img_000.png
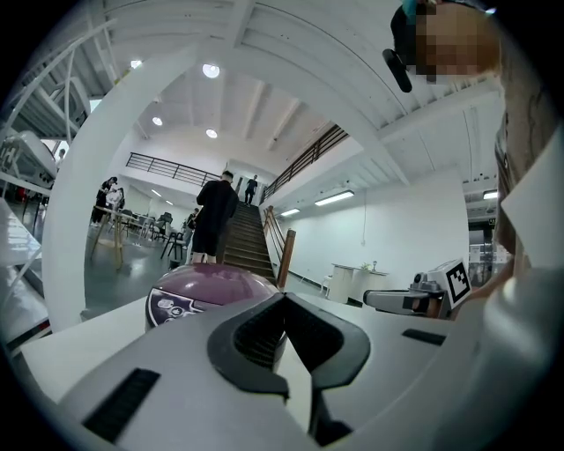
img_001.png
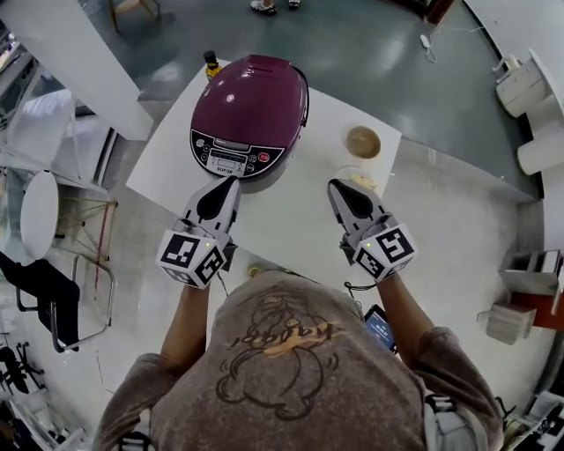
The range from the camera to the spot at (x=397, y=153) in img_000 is 5.0 ft.
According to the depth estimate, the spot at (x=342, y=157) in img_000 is 6.4 ft from the camera.
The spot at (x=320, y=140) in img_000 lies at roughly 10.1 ft from the camera.
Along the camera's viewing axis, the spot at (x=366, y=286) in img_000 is 7.2 ft out.
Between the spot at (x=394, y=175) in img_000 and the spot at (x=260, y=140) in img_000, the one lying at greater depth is the spot at (x=260, y=140) in img_000.
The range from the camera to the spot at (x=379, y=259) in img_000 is 7.1 ft.
